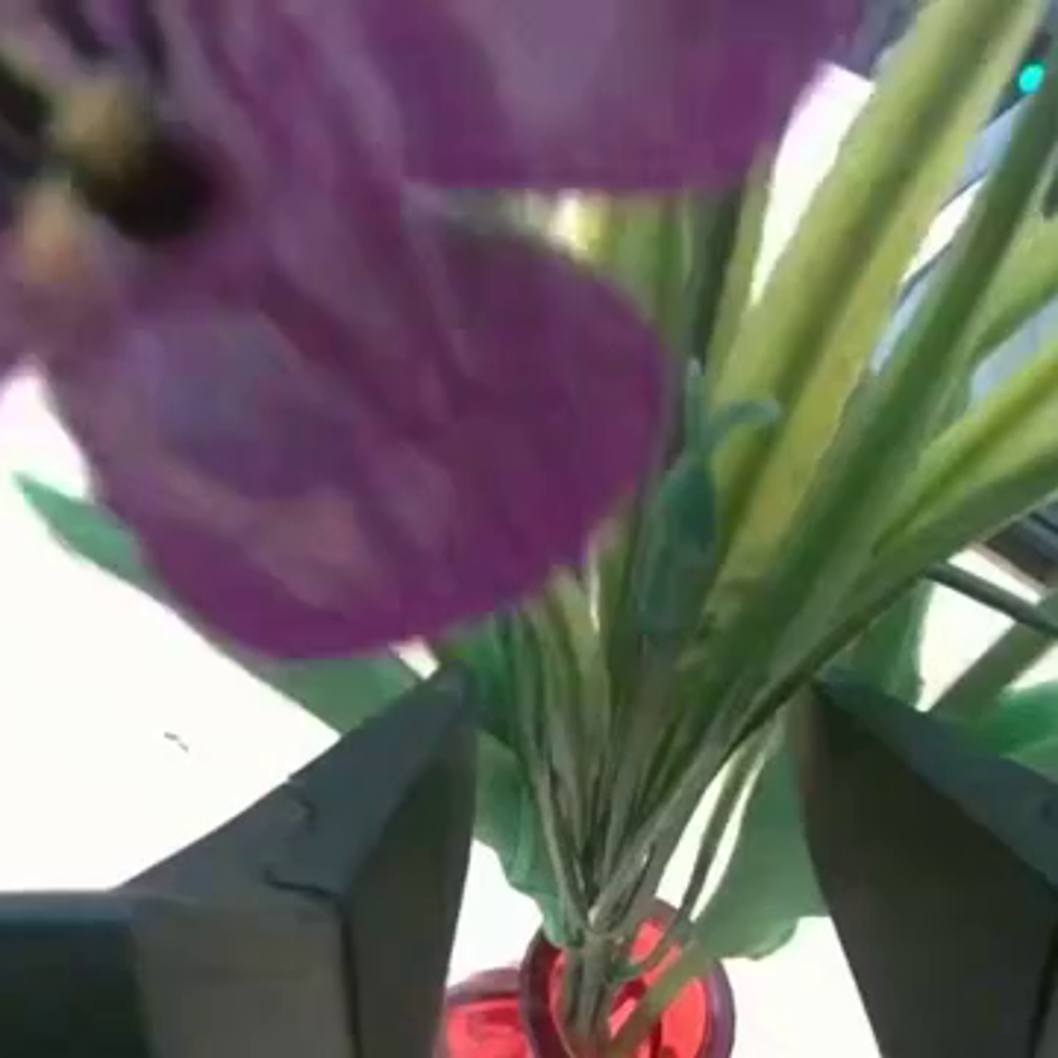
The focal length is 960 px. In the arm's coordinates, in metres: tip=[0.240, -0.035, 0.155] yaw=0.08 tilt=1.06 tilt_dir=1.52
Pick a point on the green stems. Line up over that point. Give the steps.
Green stems: pixel (615, 747)
Spot straight below the gripper: (635, 694)
Error right in the image ≈ -0.003 m
Error up in the image ≈ -0.007 m
Image right, in the arm's axes = (cos(yaw), sin(yaw)) = (cos(0.08), sin(0.08)) = (0.997, 0.080)
Image up, in the arm's axes = (-sin(yaw), cos(yaw)) = (-0.080, 0.997)
Move = error right · image right + error up · image up = -0.003 · (0.997, 0.080) + (-0.007) · (-0.080, 0.997) = (-0.002, -0.007) m
New position = tip + move = (0.240, -0.035) + (-0.002, -0.007) = (0.238, -0.042) m
Distance to move = √((-0.002)² + (-0.007)²) = 0.007 m
Lined up already (within 0.02 m)? 0.007 < 0.02, so yes
